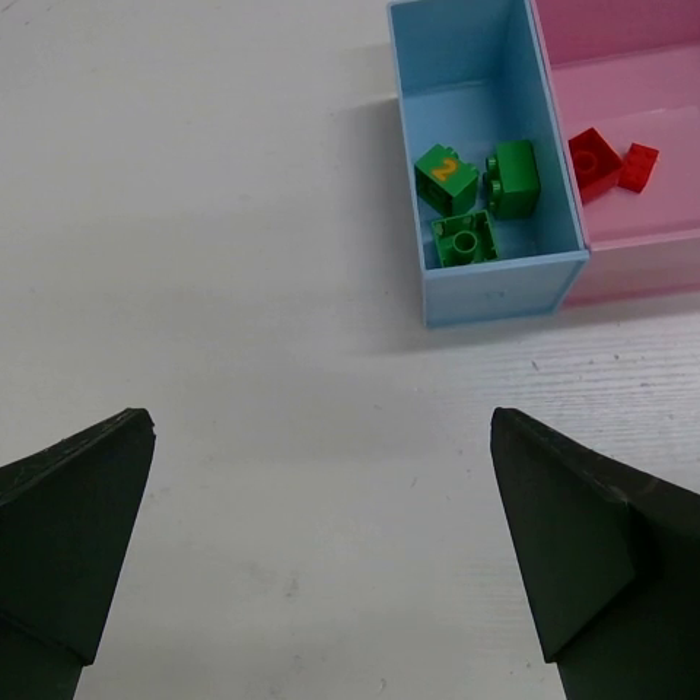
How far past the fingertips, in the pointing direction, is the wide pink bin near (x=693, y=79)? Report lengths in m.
About 0.267 meters along the axis.
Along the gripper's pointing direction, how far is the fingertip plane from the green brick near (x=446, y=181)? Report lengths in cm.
Around 19.2 centimeters forward.
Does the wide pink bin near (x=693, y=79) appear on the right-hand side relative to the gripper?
Yes
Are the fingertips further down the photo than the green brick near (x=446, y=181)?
Yes.
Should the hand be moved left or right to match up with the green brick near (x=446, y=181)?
Right, as far as I can tell.
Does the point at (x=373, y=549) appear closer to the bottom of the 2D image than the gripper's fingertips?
Yes.
